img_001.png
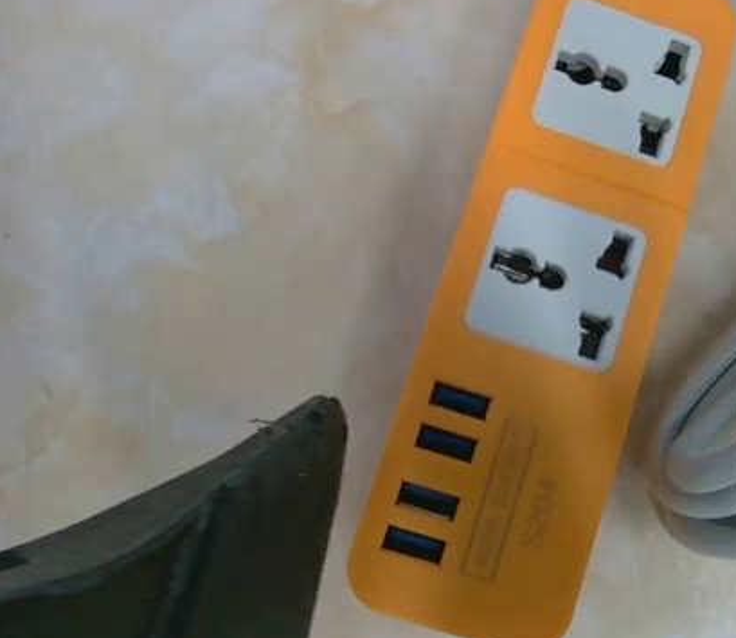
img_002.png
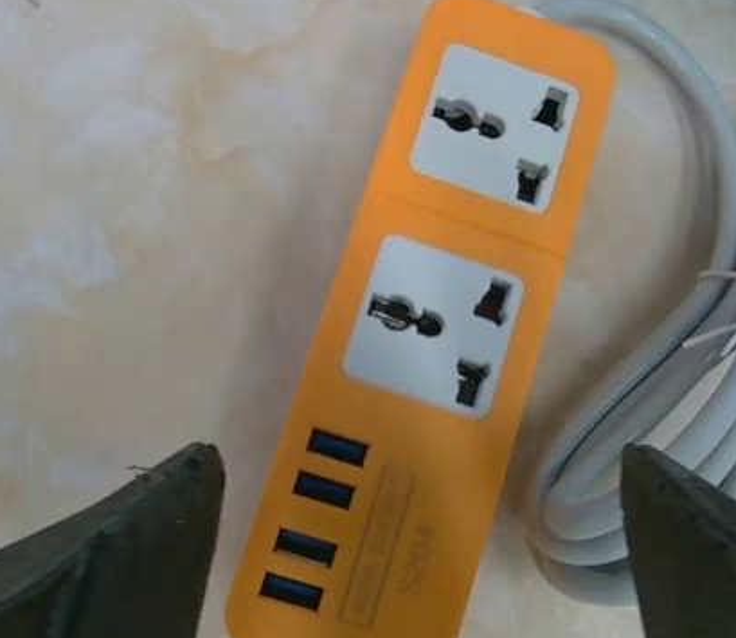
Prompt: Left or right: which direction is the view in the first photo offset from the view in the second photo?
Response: Left

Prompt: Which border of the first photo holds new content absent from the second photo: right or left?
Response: Left

